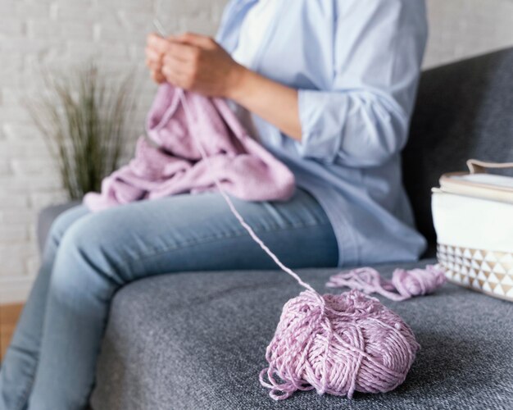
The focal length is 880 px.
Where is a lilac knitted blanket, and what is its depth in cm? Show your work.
Location: (185, 157)
Opposite edges: (83, 197), (283, 164)
Apparent size = √((283 - 83)² + (197 - 164)²) = 203 px
True size ≈ 35.0 cm
Distance = focal length · true size / apparent size = 880 · 35.0 / 203 = 151.7 cm
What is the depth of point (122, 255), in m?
1.363
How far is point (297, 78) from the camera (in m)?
1.495
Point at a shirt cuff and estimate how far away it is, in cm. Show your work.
Location: (319, 125)
Opposite edges: (315, 90), (323, 161)
Apparent size = √((323 - 315)² + (161 - 90)²) = 71 px
True size ≈ 11.4 cm
Distance = focal length · true size / apparent size = 880 · 11.4 / 71 = 141.3 cm
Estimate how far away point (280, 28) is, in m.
1.497
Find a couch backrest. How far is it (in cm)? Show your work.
Location: (458, 125)
Opposite edges: (417, 228), (506, 49)
Apparent size = √((506 - 417)² + (228 - 49)²) = 200 px
True size ≈ 37.5 cm
Distance = focal length · true size / apparent size = 880 · 37.5 / 200 = 165.0 cm
